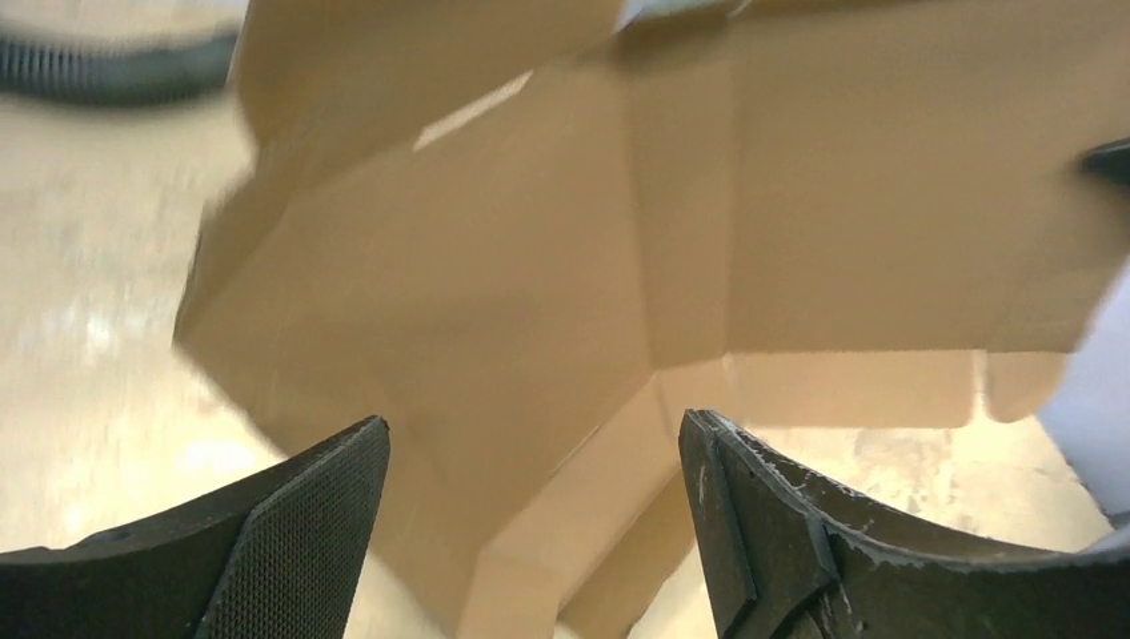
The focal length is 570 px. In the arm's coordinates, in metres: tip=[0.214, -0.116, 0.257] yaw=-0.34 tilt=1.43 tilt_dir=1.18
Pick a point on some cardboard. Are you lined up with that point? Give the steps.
Cardboard: at (758, 218)
Spot straight below the gripper: (422, 566)
Error right in the picture: about 0.158 m
Error up in the picture: about 0.185 m
Picture right, in the arm's axes = (cos(yaw), sin(yaw)) = (cos(-0.34), sin(-0.34)) = (0.943, -0.333)
Picture up, in the arm's axes = (-sin(yaw), cos(yaw)) = (0.333, 0.943)
Move = error right * picture right + error up * picture up = 0.158 * (0.943, -0.333) + 0.185 * (0.333, 0.943) = (0.211, 0.122) m
New position = tip + move = (0.214, -0.116) + (0.211, 0.122) = (0.425, 0.006) m
Distance to move = sqrt(0.211^2 + 0.122^2) = 0.244 m
Lined up (within 0.02 m)? 0.244 >= 0.02, so no
